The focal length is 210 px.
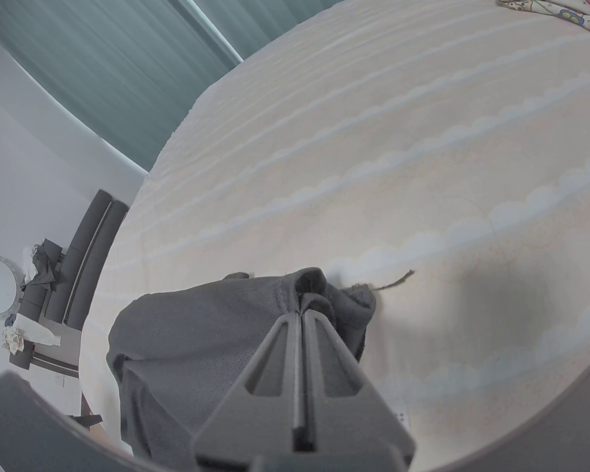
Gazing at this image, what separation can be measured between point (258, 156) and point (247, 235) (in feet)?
0.399

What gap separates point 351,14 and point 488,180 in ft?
2.236

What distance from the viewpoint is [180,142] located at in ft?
2.071

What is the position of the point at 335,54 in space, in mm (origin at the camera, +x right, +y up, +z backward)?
(77, 334, -303)

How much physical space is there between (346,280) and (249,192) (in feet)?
0.519

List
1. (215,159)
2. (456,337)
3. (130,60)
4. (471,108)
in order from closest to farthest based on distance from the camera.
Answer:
(456,337), (471,108), (215,159), (130,60)

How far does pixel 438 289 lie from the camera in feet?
0.340

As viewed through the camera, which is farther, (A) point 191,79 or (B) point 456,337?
(A) point 191,79

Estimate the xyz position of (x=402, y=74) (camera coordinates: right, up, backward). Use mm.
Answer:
(129, 186, -186)

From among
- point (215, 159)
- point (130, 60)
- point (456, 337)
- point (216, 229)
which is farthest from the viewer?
point (130, 60)

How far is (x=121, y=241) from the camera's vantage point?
501 millimetres

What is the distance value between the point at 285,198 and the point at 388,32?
0.367 meters

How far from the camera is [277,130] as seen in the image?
0.273 metres

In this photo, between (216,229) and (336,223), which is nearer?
(336,223)

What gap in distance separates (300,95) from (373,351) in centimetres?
34.2

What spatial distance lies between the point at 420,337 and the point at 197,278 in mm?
216

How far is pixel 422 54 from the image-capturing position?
18.1 centimetres

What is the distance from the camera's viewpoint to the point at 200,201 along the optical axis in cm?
30.7

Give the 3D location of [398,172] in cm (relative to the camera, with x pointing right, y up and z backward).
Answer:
(8.0, 4.7, -14.6)

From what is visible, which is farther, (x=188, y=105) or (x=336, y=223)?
(x=188, y=105)

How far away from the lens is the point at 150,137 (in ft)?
5.191

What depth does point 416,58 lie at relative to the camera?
0.602 ft

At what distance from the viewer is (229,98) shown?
547 millimetres
